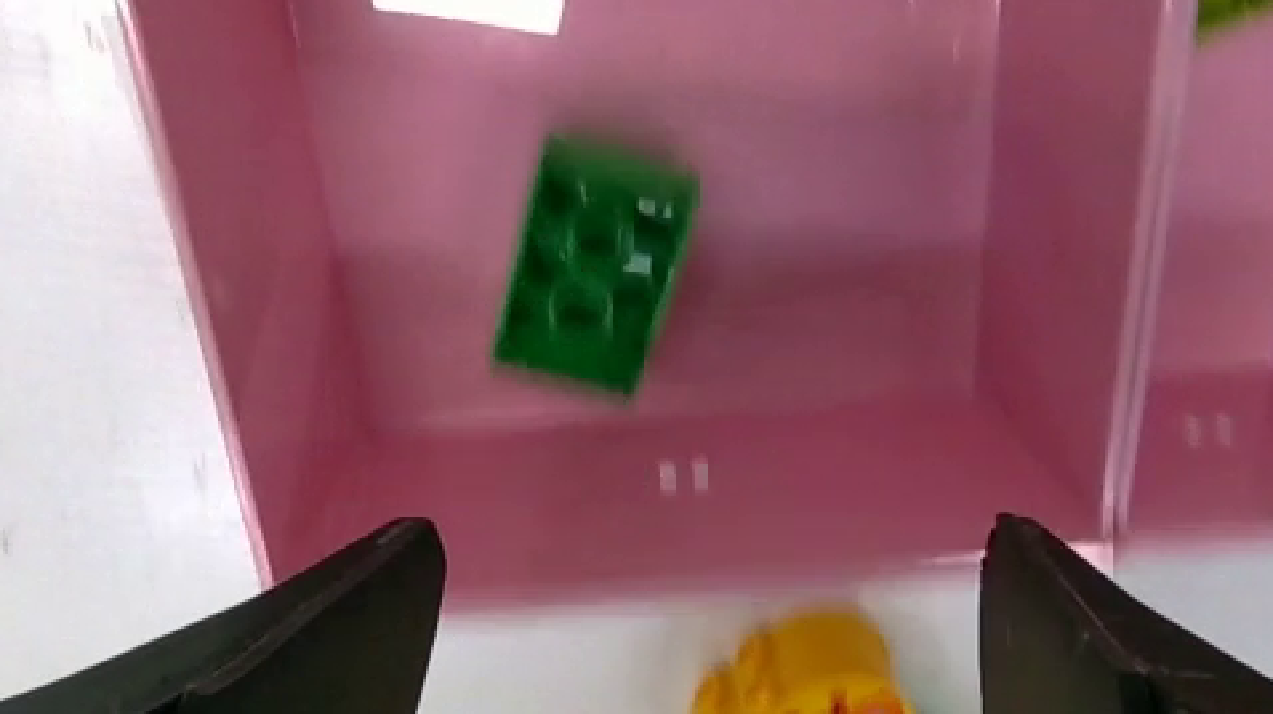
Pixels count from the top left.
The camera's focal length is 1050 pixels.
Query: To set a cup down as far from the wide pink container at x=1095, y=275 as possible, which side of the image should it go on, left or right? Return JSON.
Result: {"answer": "left"}
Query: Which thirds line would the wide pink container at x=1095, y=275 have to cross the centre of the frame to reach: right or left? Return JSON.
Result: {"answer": "left"}
